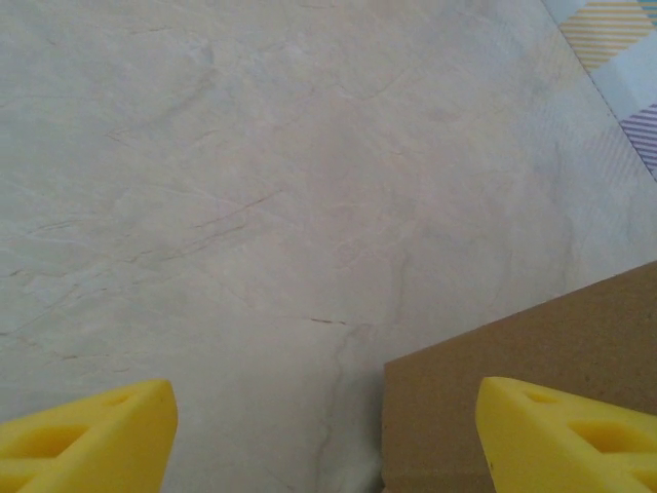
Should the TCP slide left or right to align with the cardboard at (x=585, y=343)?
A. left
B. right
B
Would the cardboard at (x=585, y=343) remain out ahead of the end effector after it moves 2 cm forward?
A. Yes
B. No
B
